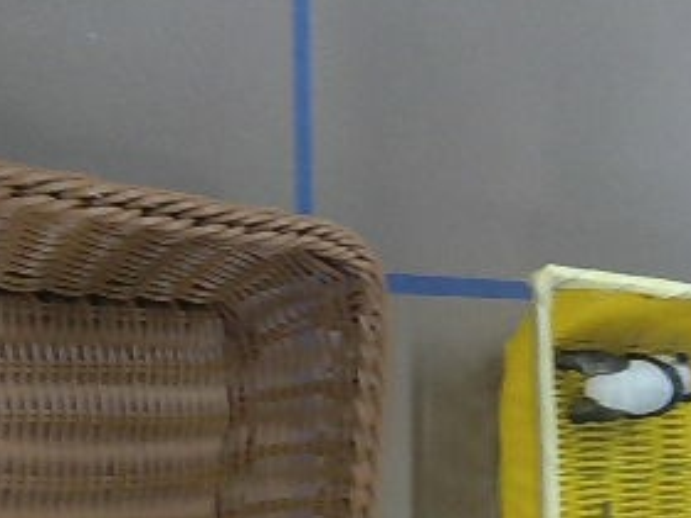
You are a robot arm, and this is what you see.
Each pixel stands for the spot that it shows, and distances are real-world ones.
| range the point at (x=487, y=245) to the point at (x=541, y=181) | 6.1 cm. |
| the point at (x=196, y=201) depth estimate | 41.7 cm. |
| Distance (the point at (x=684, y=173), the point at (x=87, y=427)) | 45.5 cm. |
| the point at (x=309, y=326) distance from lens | 47.9 cm. |
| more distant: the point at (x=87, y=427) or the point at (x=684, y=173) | The point at (x=684, y=173). |
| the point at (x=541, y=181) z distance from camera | 65.3 cm. |
